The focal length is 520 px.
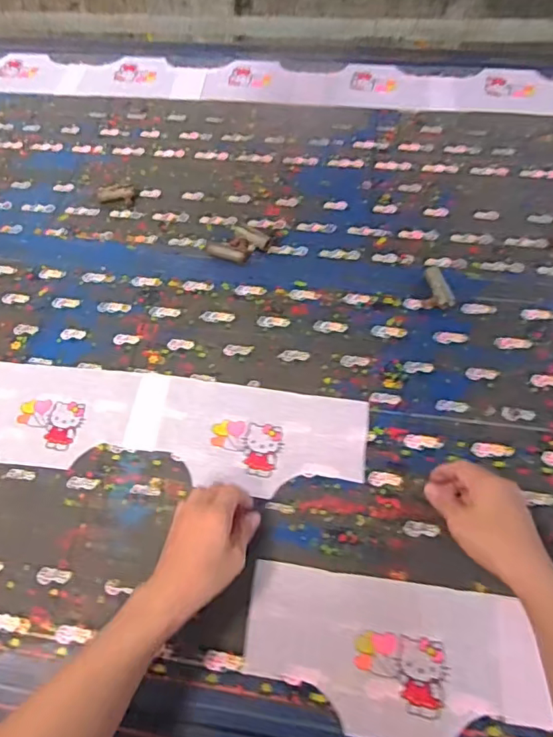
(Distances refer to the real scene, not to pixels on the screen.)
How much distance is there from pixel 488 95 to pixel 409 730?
0.979 meters

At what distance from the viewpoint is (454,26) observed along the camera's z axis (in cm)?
102.0

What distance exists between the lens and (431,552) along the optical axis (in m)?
0.564

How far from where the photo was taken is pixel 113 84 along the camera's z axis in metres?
1.003

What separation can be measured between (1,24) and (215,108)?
0.806m

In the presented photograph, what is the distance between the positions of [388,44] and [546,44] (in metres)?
0.288

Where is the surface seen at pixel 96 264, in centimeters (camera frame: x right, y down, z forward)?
(-27.4, -15.8, 75.7)

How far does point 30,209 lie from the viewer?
821 mm

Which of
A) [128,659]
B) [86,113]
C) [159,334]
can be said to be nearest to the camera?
[128,659]

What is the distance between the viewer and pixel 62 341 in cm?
69.2

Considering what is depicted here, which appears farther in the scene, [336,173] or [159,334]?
[336,173]

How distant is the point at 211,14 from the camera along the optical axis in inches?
57.06

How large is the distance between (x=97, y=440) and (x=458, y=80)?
90.9cm

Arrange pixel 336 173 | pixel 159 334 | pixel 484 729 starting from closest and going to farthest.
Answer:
1. pixel 484 729
2. pixel 159 334
3. pixel 336 173

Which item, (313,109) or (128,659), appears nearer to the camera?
(128,659)

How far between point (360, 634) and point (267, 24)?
1.215 metres

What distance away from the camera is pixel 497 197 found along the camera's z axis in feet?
2.686

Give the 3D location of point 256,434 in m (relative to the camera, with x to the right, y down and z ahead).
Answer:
(-0.027, 0.078, 0.623)

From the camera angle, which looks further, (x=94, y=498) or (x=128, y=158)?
(x=128, y=158)

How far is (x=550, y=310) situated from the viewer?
715mm

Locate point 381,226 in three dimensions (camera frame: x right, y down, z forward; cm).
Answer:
(15.6, -21.7, 79.5)

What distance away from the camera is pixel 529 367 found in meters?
0.668

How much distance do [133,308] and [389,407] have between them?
371 mm
